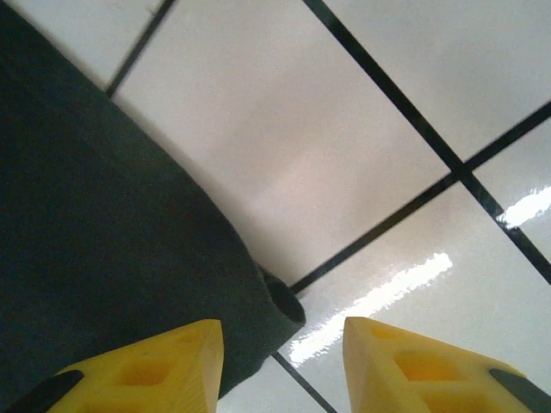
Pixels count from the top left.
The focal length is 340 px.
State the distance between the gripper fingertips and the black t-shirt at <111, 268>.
About 87 millimetres.
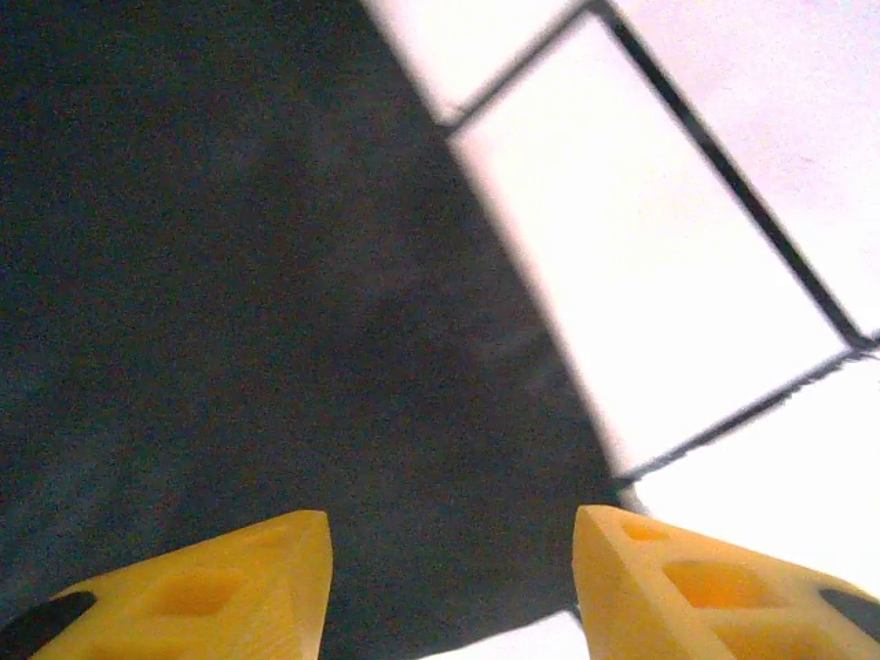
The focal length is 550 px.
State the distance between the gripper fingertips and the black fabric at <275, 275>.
About 94 millimetres.
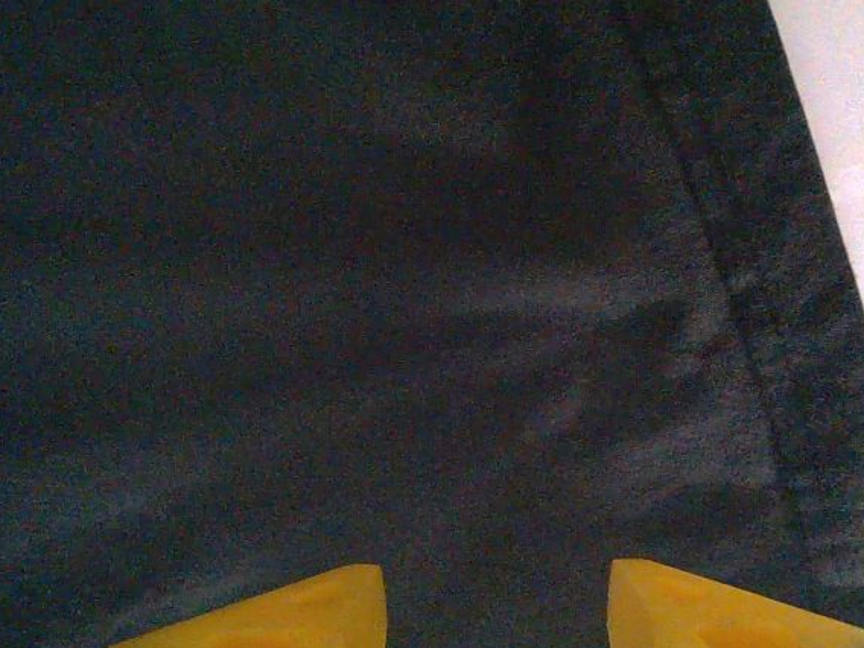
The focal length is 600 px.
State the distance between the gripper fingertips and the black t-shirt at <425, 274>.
About 74 millimetres.
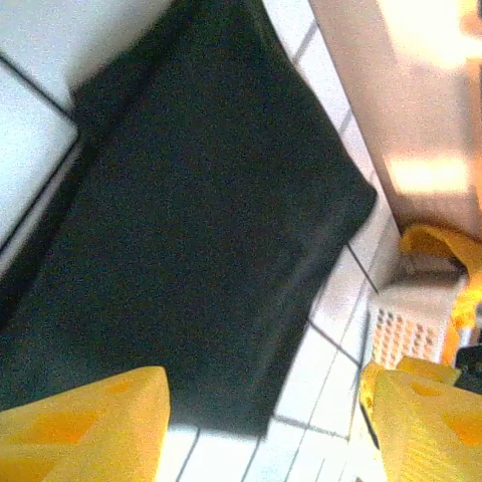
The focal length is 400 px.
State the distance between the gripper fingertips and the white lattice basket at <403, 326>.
About 444 millimetres.
